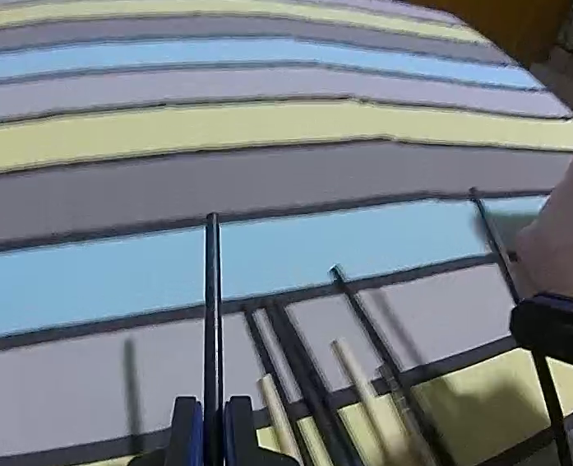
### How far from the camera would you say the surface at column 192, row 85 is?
The depth is 13.1 in.

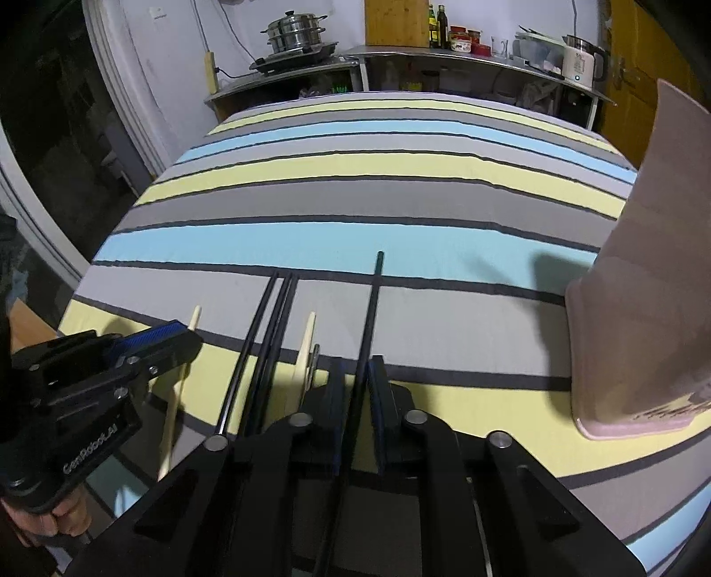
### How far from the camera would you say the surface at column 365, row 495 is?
The depth is 3.8 in.

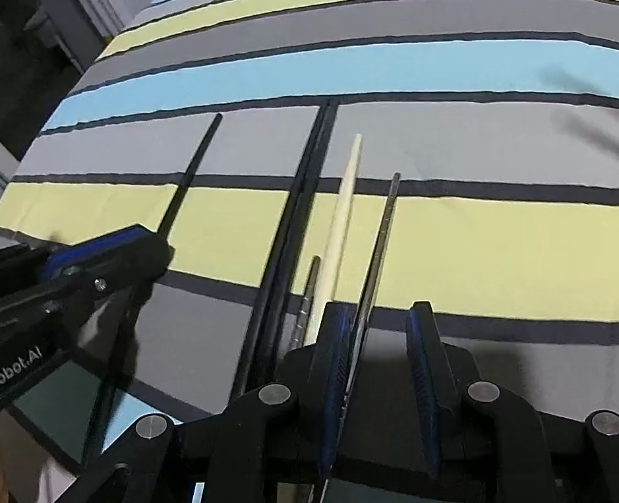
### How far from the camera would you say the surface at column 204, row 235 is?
The depth is 7.0 in.

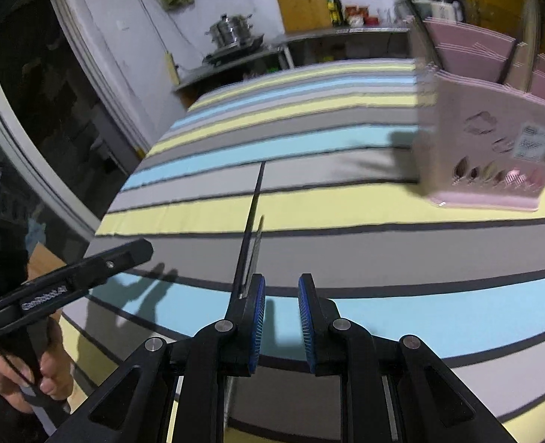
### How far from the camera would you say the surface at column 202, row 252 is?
The depth is 8.3 in.

